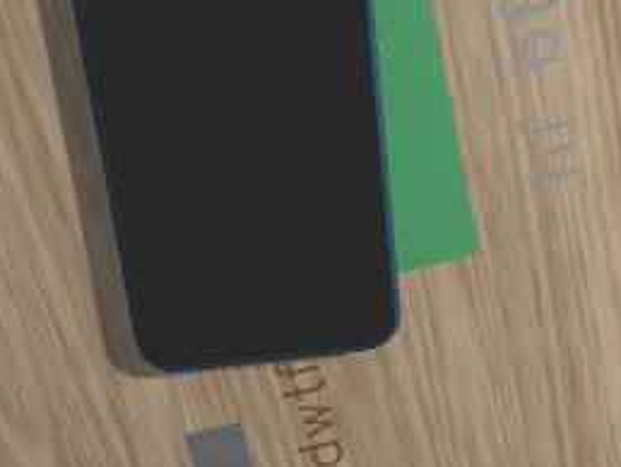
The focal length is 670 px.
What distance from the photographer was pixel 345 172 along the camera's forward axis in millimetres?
177

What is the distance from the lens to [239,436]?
201 millimetres

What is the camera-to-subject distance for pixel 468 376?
0.198m

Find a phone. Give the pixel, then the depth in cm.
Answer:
(229, 39), 17.0 cm

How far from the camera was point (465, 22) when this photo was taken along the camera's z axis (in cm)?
17.8

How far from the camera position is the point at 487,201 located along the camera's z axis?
0.616ft
